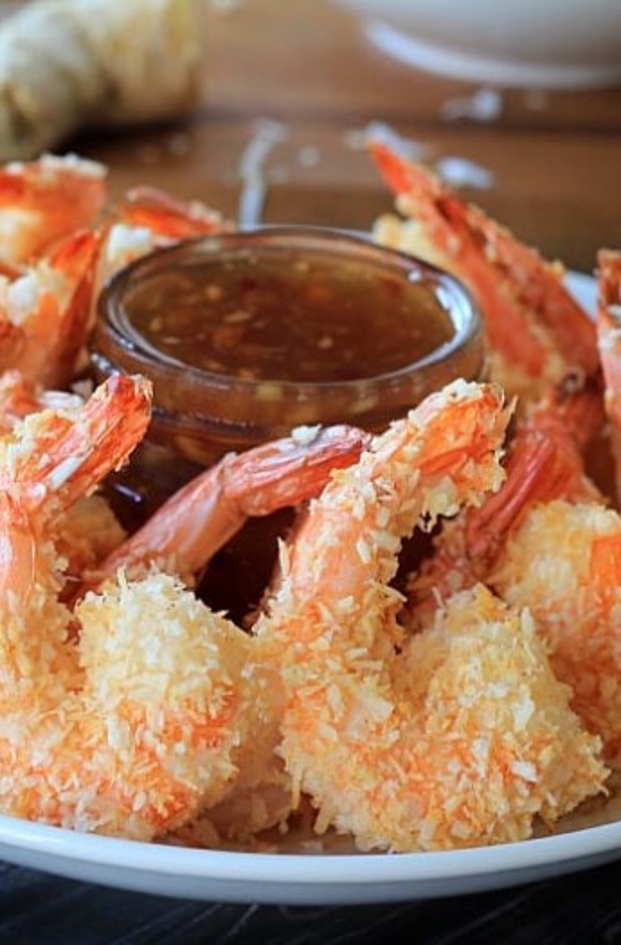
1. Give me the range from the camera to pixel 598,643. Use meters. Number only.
0.371
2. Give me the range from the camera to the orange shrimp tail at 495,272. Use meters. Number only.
0.446
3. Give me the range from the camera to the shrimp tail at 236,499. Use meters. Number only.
0.368
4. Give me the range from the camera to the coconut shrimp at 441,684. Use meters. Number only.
0.355
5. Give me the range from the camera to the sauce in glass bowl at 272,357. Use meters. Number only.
0.412
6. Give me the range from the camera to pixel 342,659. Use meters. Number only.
0.352
